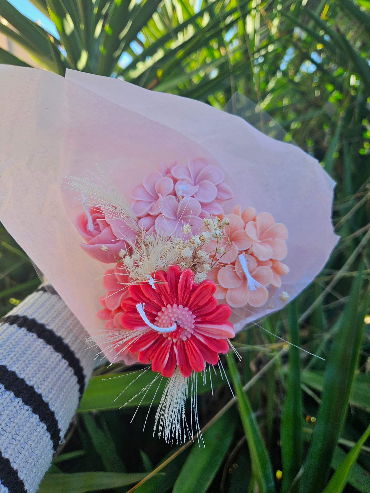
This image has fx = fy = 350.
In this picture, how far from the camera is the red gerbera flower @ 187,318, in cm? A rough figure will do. 20 centimetres
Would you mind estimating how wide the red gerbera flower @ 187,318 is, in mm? 68 millimetres
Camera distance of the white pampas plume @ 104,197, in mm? 227 millimetres
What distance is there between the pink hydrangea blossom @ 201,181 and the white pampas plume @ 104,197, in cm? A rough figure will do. 7 centimetres
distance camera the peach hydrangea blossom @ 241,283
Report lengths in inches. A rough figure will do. 9 inches
